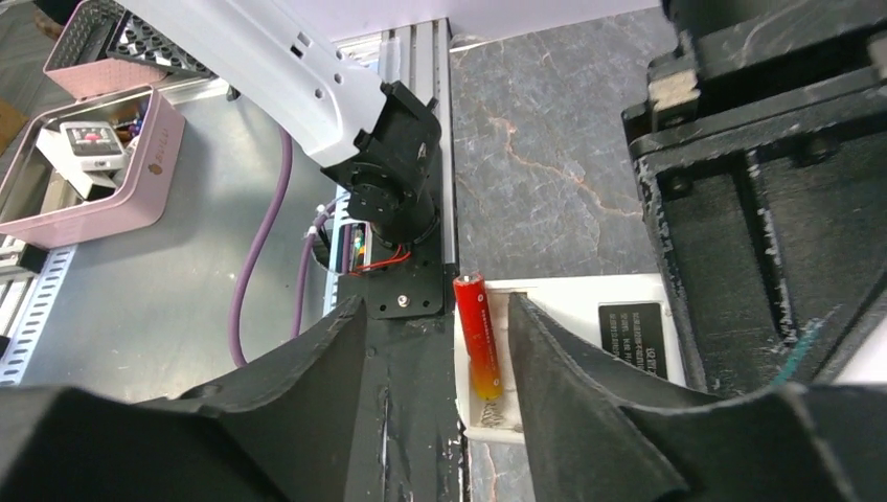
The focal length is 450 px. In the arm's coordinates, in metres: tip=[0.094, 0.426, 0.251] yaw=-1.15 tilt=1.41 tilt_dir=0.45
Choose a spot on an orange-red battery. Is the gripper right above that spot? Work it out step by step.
Orange-red battery: at (470, 288)
Where the gripper would land: (499, 422)
Error right in the picture ≈ 0.012 m (measured in the arm's xy plane; from this camera angle, the point appears left of the landing spot)
Error up in the picture ≈ 0.001 m
Picture right, in the arm's axes = (cos(yaw), sin(yaw)) = (cos(-1.15), sin(-1.15)) = (0.408, -0.913)
Picture up, in the arm's axes = (-sin(yaw), cos(yaw)) = (0.913, 0.408)
Move = error right × picture right + error up × picture up = 0.012 × (0.408, -0.913) + 0.001 × (0.913, 0.408) = (0.006, -0.011) m
Goal = tip + move = (0.094, 0.426) + (0.006, -0.011) = (0.100, 0.415) m
Distance to move = √(0.006² + (-0.011)²) = 0.013 m
Lined up (within 0.02 m)? 0.013 < 0.02, so yes
